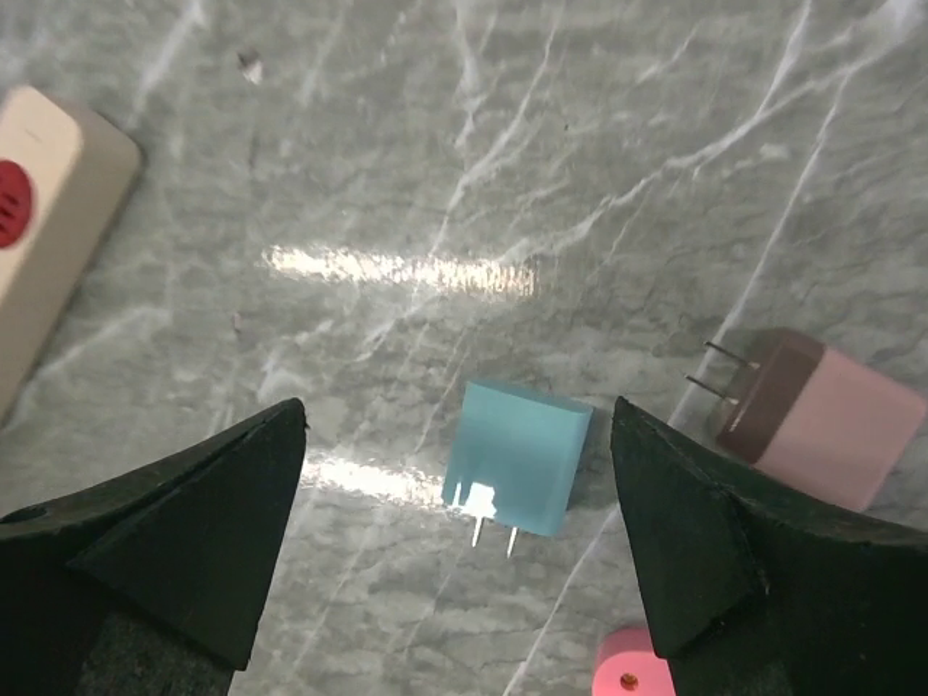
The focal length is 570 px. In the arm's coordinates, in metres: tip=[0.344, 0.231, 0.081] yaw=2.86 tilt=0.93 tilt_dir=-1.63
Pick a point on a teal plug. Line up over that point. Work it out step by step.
Teal plug: pixel (516, 448)
Going straight down, the gripper lands at: (491, 405)
Gap right in the picture ~ 0.008 m
Gap up in the picture ~ -0.013 m
Picture right, in the arm's axes = (cos(yaw), sin(yaw)) = (cos(2.86), sin(2.86)) = (-0.961, 0.278)
Picture up, in the arm's axes = (-sin(yaw), cos(yaw)) = (-0.278, -0.961)
Move = gap right * picture right + gap up * picture up = 0.008 * (-0.961, 0.278) + (-0.013) * (-0.278, -0.961) = (-0.004, 0.015) m
Target = tip + move = (0.344, 0.231) + (-0.004, 0.015) = (0.340, 0.246) m
Distance to move = sqrt((-0.004)**2 + 0.015**2) = 0.016 m
Lined up already (within 0.02 m)? 0.016 < 0.02, so yes
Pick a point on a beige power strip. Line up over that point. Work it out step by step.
Beige power strip: pixel (68, 167)
Going straight down, the gripper lands at: (491, 405)
Gap right in the picture ~ -0.169 m
Gap up in the picture ~ 0.091 m
Picture right, in the arm's axes = (cos(yaw), sin(yaw)) = (cos(2.86), sin(2.86)) = (-0.961, 0.278)
Picture up, in the arm's axes = (-sin(yaw), cos(yaw)) = (-0.278, -0.961)
Move = gap right * picture right + gap up * picture up = -0.169 * (-0.961, 0.278) + 0.091 * (-0.278, -0.961) = (0.137, -0.134) m
Target = tip + move = (0.344, 0.231) + (0.137, -0.134) = (0.481, 0.097) m
Distance to move = sqrt(0.137**2 + (-0.134)**2) = 0.192 m
Lined up already (within 0.02 m)? 0.192 >= 0.02, so no
